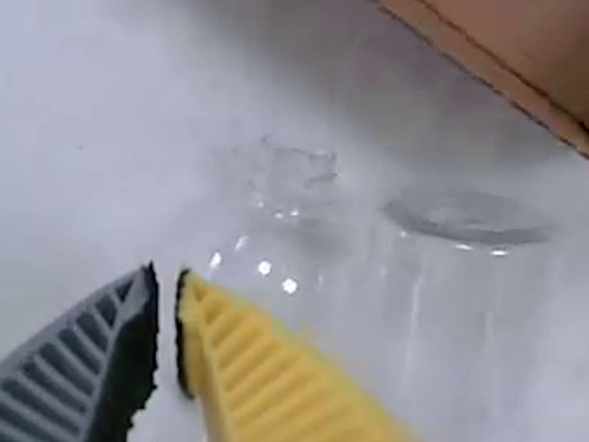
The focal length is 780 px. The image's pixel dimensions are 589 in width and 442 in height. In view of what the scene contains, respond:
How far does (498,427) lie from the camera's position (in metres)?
0.207

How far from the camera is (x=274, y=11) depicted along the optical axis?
19.0 centimetres

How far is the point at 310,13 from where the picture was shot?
0.189m

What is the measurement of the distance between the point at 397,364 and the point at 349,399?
10.2 cm

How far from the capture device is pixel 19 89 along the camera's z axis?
0.670 feet

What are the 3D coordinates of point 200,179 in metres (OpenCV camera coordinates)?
(-0.025, -0.011, 0.203)

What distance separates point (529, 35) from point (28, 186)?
13.4 cm

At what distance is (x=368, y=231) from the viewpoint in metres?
0.199

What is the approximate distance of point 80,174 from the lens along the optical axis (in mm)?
207

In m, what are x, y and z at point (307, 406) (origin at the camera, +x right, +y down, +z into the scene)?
(0.002, 0.025, 0.107)

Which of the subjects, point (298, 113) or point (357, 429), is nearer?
point (357, 429)

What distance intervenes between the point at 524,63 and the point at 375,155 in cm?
4.0

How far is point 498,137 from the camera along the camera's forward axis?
19.0 centimetres

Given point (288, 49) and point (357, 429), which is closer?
point (357, 429)

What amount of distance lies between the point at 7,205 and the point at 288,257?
80 mm

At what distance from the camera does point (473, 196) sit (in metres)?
0.194

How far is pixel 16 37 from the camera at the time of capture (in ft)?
0.660

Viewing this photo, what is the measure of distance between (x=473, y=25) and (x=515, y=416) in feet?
0.319

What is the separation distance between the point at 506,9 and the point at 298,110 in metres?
0.053

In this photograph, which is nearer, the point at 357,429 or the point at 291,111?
the point at 357,429

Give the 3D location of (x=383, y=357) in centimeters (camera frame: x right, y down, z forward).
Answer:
(2.3, 3.5, 20.7)
